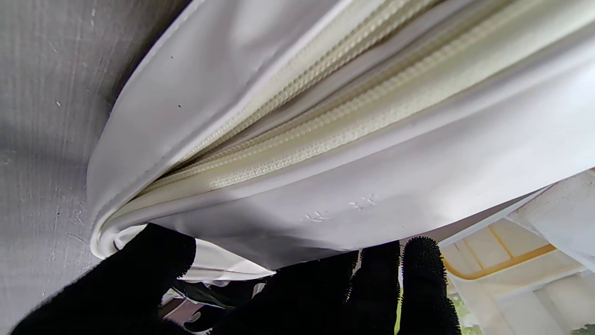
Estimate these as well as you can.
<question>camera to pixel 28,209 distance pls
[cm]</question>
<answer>Somewhere near 16.4 centimeters.</answer>
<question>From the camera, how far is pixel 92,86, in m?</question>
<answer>Pixel 92,86 sits about 0.111 meters away.</answer>
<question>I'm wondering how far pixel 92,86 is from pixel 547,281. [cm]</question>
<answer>Looks like 64.7 centimeters.</answer>
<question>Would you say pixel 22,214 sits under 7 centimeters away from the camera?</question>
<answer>No.</answer>
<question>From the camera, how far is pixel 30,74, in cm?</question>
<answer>Somewhere near 10.1 centimeters.</answer>
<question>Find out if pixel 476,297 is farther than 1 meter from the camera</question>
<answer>No.</answer>
